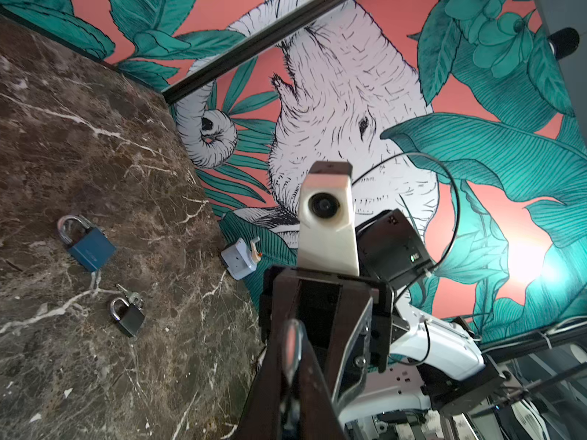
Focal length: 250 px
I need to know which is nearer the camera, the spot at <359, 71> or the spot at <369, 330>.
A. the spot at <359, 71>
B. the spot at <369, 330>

B. the spot at <369, 330>

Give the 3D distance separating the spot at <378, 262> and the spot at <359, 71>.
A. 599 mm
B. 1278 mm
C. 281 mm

A. 599 mm

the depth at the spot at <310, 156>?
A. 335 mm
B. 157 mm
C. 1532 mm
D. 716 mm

D. 716 mm

